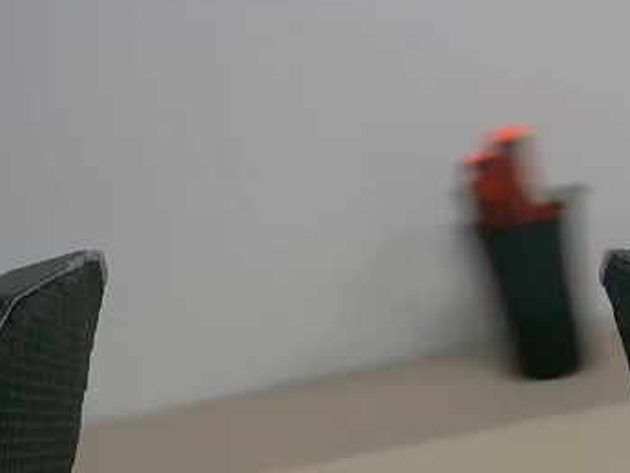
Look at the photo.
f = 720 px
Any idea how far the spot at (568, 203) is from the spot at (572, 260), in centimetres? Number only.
4.2

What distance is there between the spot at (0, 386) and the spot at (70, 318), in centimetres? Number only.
2.1

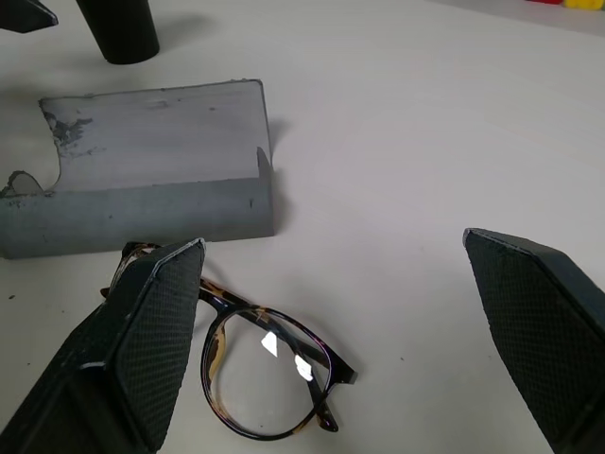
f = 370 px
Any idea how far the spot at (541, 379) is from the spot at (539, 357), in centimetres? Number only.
0.4

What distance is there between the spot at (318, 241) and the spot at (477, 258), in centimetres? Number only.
11.5

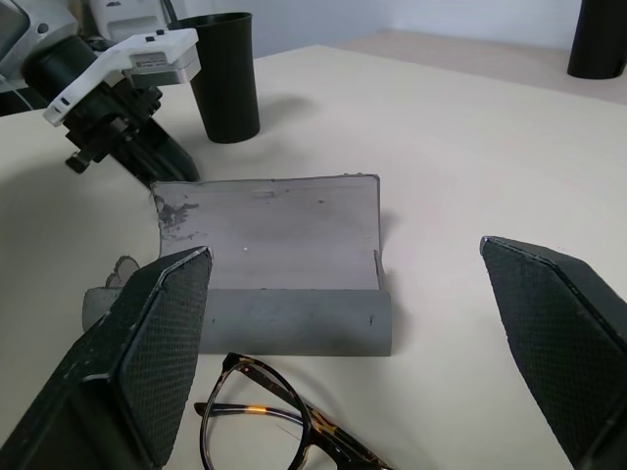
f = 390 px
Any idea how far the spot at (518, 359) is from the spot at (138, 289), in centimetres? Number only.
8.1

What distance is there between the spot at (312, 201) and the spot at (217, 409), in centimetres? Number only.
12.9

